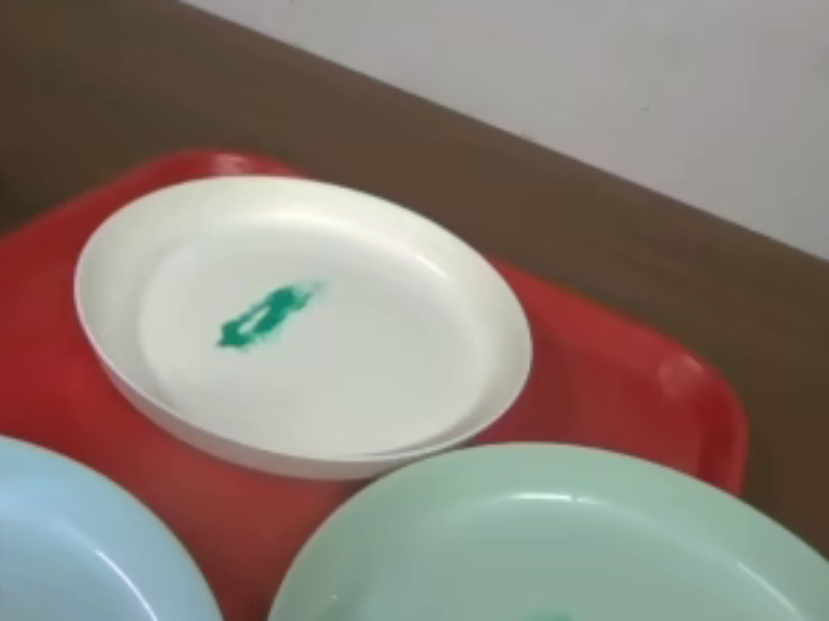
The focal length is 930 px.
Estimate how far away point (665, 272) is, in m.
0.53
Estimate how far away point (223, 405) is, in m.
0.34
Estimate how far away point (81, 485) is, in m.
0.29
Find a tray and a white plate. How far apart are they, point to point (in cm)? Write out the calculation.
Tray: at (631, 383), depth ≈ 42.4 cm
White plate: at (303, 320), depth ≈ 40.0 cm
Offset across the image ≈ 15.1 cm
Depth offset = 42.4 − 40.0 = 2.4 cm
Distance = √(offset across the image² + depth offset²) = √(15.1² + 2.4²) = 15.3 cm
